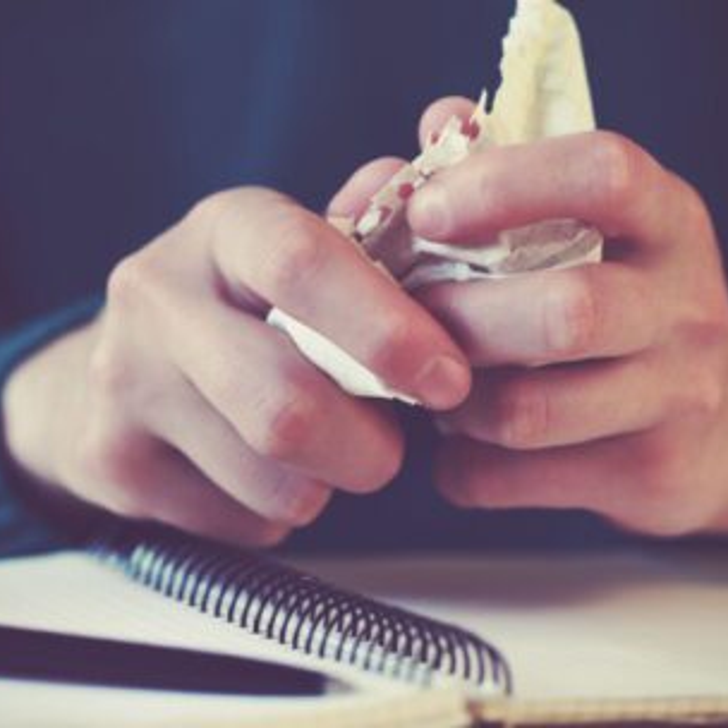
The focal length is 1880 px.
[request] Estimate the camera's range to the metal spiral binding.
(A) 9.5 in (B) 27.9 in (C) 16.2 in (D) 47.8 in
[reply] (C) 16.2 in
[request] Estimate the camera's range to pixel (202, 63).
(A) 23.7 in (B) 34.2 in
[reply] (A) 23.7 in
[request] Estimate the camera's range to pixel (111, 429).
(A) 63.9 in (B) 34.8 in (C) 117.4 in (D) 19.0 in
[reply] (D) 19.0 in
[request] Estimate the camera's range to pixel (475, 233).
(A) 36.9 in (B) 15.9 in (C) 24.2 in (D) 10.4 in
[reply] (B) 15.9 in
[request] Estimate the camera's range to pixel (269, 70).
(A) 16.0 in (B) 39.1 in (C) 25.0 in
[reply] (C) 25.0 in
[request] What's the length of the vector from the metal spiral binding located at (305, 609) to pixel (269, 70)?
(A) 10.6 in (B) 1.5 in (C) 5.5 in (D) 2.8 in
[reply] (A) 10.6 in
